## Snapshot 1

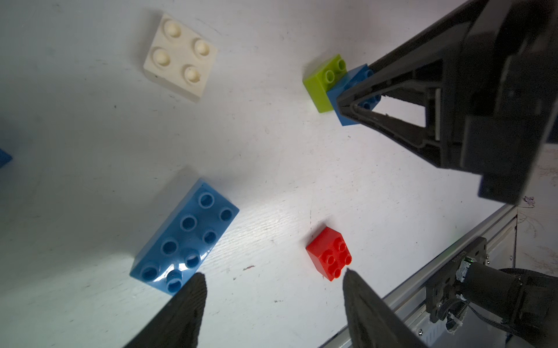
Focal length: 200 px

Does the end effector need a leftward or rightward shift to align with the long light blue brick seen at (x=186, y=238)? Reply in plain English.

Left for the long light blue brick seen at (x=186, y=238).

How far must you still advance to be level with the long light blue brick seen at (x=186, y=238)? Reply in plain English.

Approx. 27 mm.

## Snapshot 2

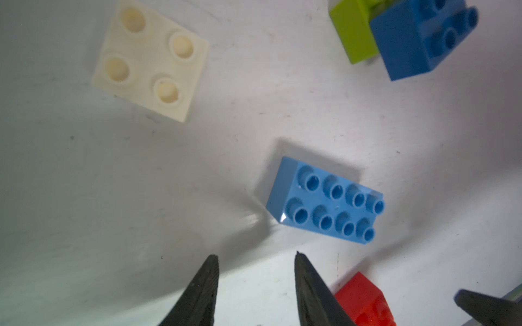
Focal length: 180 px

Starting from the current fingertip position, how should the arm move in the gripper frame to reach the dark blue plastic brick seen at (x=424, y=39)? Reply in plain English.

I'd say 73 mm to the right, 97 mm up and 31 mm forward.

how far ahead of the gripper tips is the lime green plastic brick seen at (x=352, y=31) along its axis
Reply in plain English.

56 mm more.

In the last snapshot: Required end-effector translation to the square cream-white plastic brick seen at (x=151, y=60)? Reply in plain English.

39 mm to the left, 88 mm up and 12 mm forward to get there.

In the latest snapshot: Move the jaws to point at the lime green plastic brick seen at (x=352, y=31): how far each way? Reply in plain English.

The offset is 51 mm to the right and 102 mm up.

